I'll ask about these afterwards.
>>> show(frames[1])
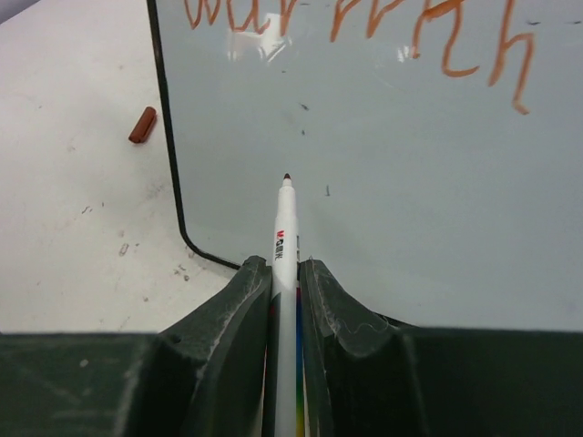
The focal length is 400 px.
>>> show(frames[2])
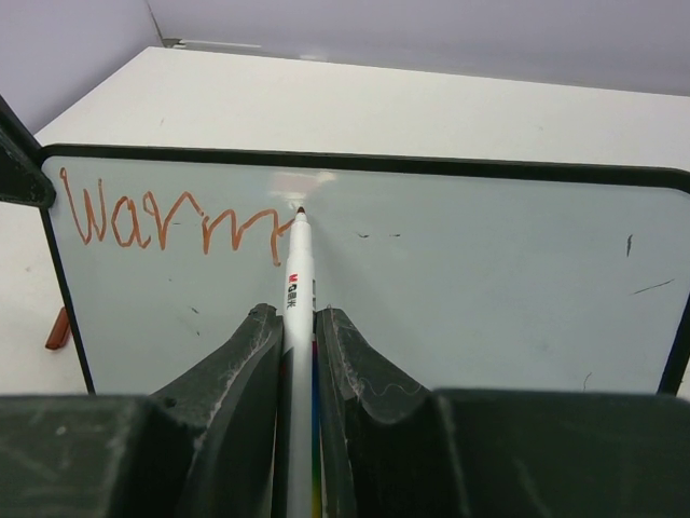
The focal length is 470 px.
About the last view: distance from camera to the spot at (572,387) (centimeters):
19
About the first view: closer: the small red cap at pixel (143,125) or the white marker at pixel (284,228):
white marker
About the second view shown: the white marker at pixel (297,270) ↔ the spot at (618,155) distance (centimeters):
44
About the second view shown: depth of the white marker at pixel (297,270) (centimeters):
15
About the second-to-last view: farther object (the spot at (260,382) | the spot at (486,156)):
spot at (486,156)
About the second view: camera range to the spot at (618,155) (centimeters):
47
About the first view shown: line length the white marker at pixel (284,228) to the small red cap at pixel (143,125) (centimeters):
29
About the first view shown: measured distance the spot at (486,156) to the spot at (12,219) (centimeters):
39
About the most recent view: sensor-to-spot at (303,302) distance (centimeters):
14
